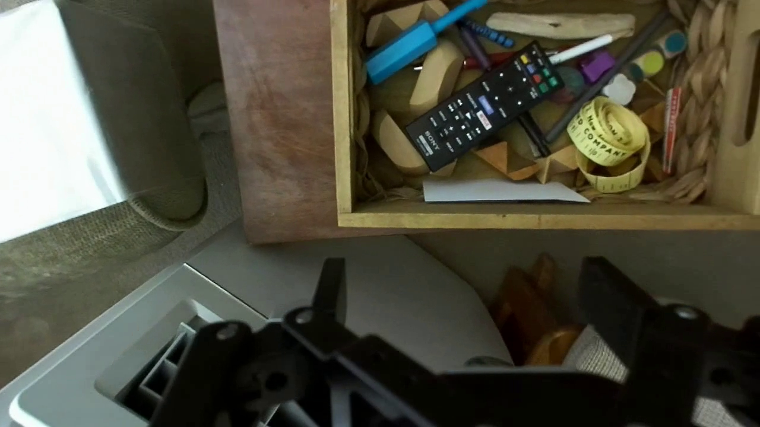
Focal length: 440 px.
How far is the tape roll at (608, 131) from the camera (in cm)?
39.9
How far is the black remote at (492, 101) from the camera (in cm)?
35.7
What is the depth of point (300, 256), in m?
0.510
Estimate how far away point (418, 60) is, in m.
0.381
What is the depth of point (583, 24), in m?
0.365
